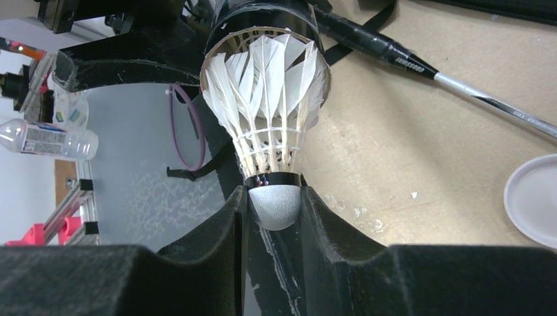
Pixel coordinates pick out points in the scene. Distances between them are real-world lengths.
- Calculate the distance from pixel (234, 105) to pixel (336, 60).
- 9.1 inches
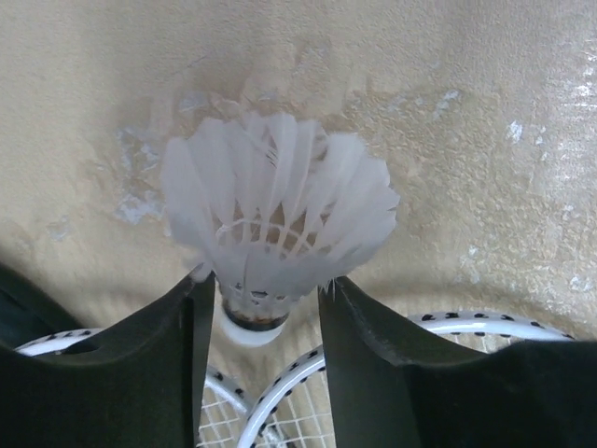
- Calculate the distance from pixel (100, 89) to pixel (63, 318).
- 4.3 inches
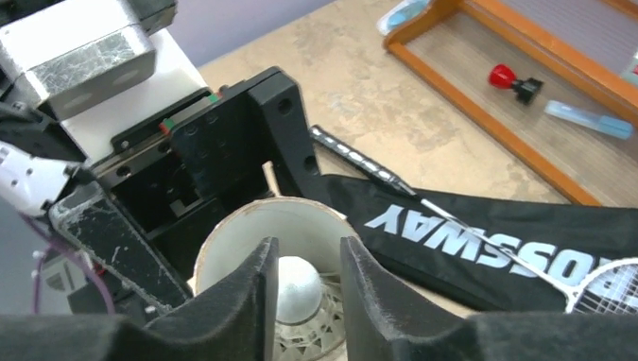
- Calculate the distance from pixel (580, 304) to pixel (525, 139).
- 10.1 inches
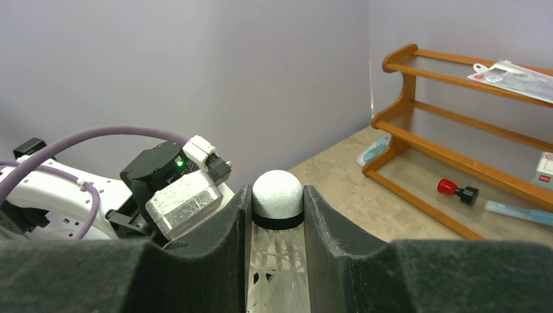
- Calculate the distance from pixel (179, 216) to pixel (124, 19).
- 21.8 inches
